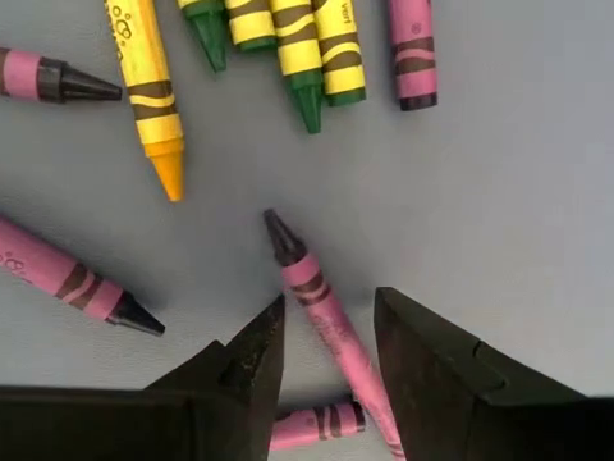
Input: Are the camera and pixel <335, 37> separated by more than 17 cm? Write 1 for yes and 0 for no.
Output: 0
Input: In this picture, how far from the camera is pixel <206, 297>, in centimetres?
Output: It's roughly 9.6 cm from the lens.
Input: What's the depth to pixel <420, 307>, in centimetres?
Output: 9.0 cm or so.
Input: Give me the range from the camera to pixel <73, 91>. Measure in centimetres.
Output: Roughly 7.1 cm from the viewpoint.
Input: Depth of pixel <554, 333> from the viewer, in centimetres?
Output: 12.9 cm from the camera.
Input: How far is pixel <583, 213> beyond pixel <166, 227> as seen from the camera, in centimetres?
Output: 2.8 cm behind.
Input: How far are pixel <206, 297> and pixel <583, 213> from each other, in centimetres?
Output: My estimate is 10.3 cm.
